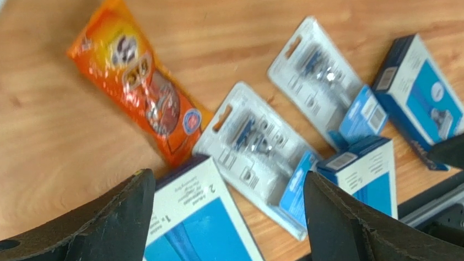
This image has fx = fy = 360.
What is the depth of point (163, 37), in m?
0.361
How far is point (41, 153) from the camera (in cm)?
31.0
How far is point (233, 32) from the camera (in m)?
0.401
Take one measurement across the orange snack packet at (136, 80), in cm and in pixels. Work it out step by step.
Actual size: about 15.5 cm
Edges: (89, 19), (191, 150)
Size in the image = sqrt((191 - 89)^2 + (150 - 19)^2) = 166 px
